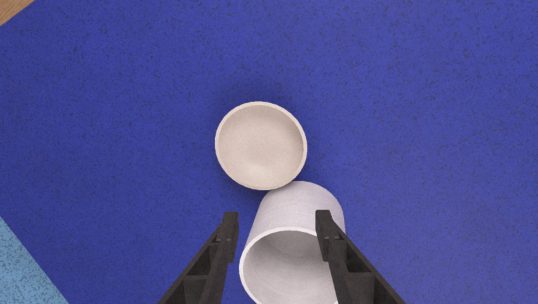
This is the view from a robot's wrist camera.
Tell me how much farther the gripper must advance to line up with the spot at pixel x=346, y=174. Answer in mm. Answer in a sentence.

Along where the gripper points, the separation between its tips and the spot at pixel x=346, y=174 is 187 millimetres.

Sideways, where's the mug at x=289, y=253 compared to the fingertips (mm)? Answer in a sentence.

I need to move sideways to line up with the mug at x=289, y=253, and the move is 16 millimetres to the right.

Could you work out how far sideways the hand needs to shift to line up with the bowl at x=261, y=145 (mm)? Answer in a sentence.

To be in line with the bowl at x=261, y=145, the fingertips should slide 13 millimetres to the left.

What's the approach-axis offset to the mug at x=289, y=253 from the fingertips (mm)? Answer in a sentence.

The along-axis distance from the fingertips to the mug at x=289, y=253 works out to 197 millimetres.

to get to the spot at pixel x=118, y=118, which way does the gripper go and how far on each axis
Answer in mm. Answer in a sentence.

The TCP reaches the spot at pixel x=118, y=118 after a tool-frame translation of 157 millimetres to the left, 8 millimetres up and 213 millimetres forward.

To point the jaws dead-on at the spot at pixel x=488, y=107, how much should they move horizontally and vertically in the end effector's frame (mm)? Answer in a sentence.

The in-plane displacement between the gripper axis and the spot at pixel x=488, y=107 amounts to 180 millimetres to the right and 26 millimetres up.

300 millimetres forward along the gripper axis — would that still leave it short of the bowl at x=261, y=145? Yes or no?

no

